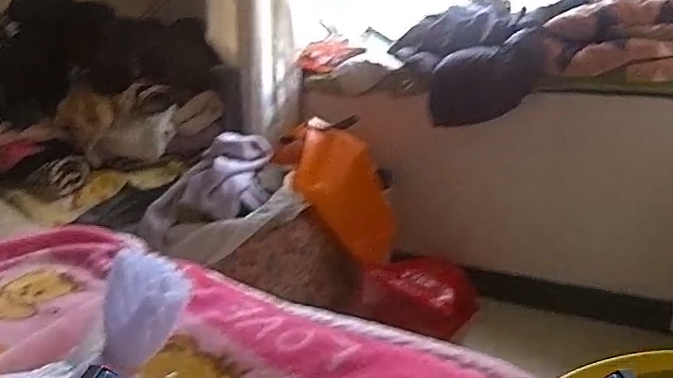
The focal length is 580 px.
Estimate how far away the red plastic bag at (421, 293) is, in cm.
171.6
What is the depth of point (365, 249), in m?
1.72
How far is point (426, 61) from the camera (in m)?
1.74
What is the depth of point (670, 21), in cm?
125.3
